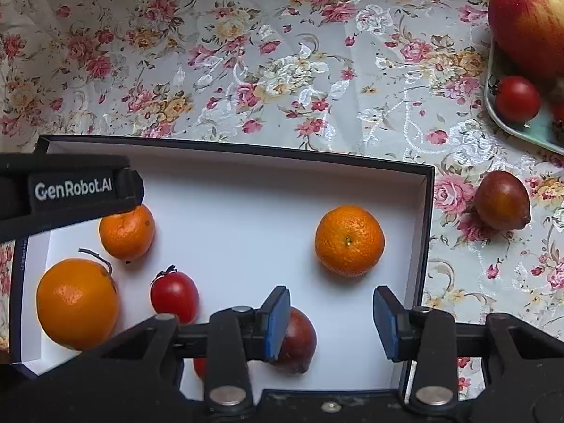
More than 20 millimeters wide: is that true of the small orange mandarin at pixel <348, 236>?
yes

Please tell me the depth of the small orange mandarin at pixel <348, 236> as seen from the camera. Roughly is fine.
about 191 millimeters

what's the real distance the pale green tray at pixel <537, 131> to the small orange mandarin at pixel <348, 236>
Roughly is fine.
about 160 millimeters

